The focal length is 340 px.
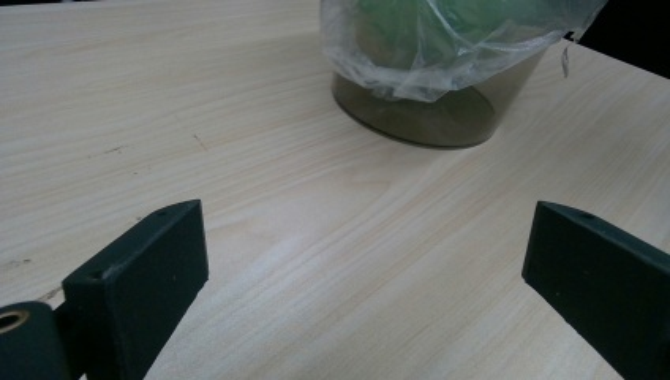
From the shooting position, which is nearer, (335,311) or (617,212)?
(335,311)

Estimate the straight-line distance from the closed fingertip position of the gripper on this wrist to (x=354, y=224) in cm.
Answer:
7.3

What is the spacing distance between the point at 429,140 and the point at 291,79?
0.13 m

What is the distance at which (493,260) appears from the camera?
0.18m

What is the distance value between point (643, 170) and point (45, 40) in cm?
49.2

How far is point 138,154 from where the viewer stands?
0.656 ft

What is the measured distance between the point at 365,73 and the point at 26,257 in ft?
0.63

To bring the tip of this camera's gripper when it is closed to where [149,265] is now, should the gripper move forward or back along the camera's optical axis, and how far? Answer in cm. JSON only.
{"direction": "back", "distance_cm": 4.7}

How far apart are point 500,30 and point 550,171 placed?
0.393 feet

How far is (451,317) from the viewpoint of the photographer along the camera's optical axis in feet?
0.51

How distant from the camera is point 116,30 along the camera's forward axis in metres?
0.31

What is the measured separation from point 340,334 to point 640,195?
24.2 cm

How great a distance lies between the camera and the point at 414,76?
0.652 feet

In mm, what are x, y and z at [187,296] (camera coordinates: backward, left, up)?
(-82, 35, -25)

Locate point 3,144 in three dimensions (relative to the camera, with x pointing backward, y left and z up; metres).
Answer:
(-0.190, 0.184, 0.025)

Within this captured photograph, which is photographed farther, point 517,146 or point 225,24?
point 225,24

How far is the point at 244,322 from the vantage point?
0.14 meters

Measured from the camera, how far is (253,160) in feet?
0.69

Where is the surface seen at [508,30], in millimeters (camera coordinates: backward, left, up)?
(-178, -90, 83)

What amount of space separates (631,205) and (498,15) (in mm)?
165

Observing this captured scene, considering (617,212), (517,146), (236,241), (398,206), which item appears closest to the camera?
(236,241)

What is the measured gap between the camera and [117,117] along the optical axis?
22.1 cm

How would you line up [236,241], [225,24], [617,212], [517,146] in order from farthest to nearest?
[225,24], [517,146], [617,212], [236,241]

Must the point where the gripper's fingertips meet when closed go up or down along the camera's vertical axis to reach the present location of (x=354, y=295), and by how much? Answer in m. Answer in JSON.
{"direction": "down", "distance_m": 0.040}

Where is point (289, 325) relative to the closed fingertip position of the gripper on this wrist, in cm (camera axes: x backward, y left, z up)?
(-2.7, 2.8, -4.8)

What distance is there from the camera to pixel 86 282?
55 mm
